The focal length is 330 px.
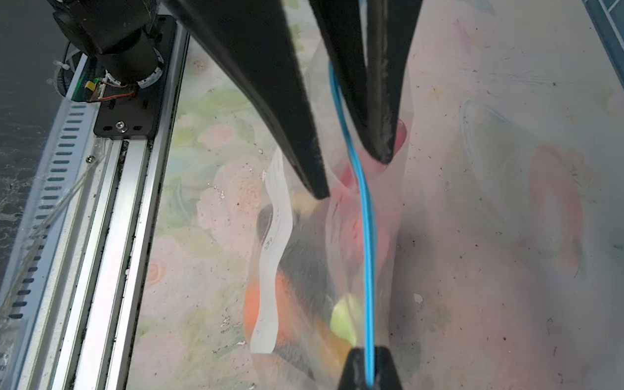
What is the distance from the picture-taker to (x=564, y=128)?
18.01 inches

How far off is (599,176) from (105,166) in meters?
0.671

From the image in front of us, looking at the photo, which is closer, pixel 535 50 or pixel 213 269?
pixel 213 269

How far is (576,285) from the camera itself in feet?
1.245

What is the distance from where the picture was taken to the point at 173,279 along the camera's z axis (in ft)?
1.340

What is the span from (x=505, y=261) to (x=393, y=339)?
170mm

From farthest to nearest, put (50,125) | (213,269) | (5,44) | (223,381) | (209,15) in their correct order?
(5,44), (50,125), (213,269), (223,381), (209,15)

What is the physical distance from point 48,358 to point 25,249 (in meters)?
0.116

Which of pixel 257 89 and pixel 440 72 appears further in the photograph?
pixel 440 72

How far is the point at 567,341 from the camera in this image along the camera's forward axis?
35.9cm

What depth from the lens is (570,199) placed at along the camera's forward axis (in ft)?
1.372

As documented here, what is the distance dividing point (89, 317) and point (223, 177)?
0.193 meters

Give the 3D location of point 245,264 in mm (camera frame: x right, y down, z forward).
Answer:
(-72, 74, 410)

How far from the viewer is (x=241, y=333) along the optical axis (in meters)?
0.384

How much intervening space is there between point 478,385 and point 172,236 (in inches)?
14.94

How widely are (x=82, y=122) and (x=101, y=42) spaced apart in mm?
133

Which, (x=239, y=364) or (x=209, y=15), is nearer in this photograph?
(x=209, y=15)

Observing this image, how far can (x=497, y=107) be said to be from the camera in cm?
47.5

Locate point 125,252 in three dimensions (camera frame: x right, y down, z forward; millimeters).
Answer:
(-207, 60, 425)

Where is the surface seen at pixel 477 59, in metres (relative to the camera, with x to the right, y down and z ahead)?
(0.278, -0.212, 0.509)

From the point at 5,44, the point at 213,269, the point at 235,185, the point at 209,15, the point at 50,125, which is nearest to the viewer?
the point at 209,15

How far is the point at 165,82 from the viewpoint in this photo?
0.499m

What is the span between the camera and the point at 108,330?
0.395m
